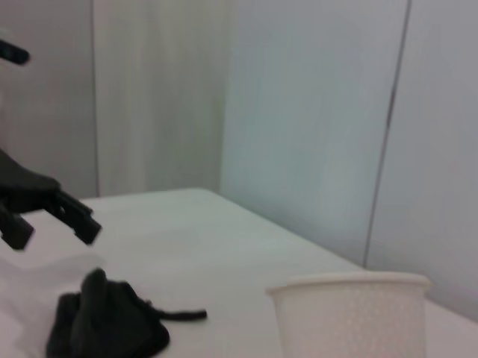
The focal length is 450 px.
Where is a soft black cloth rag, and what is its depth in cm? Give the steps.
Location: (103, 321)
Opposite edges: (56, 313), (206, 313)
Span in pixels = 206 - 56 = 150 px
Actual span ≈ 13.3 cm
Distance from the camera = focal length · actual span / span in pixels = 450 · 13.3 / 150 = 39.9 cm
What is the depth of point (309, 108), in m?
0.680
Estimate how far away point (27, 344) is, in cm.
37.8
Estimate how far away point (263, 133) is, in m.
0.777
